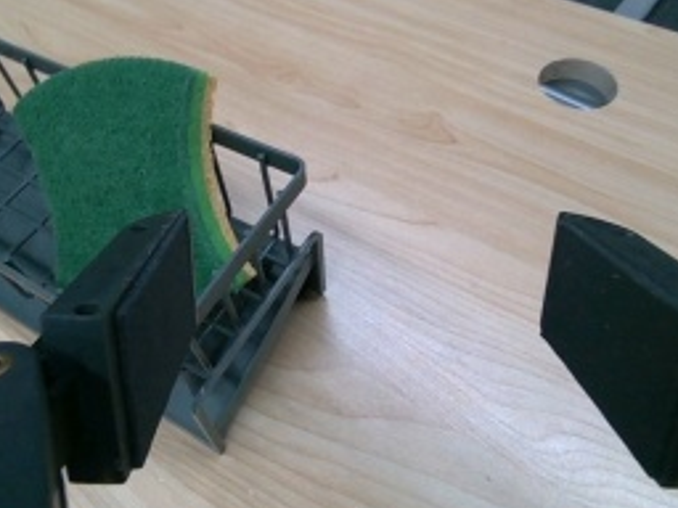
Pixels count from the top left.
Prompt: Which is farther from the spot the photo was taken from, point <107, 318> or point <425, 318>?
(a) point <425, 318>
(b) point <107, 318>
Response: a

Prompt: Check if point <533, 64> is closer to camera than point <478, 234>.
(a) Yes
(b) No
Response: b

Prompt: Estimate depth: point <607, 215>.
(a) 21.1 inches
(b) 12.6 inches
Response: b

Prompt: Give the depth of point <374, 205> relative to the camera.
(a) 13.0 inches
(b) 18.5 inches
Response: a

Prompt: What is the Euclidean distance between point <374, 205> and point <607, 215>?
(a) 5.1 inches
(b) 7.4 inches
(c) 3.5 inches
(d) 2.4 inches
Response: a

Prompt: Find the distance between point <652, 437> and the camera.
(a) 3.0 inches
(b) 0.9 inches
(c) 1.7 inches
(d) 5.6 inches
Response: a

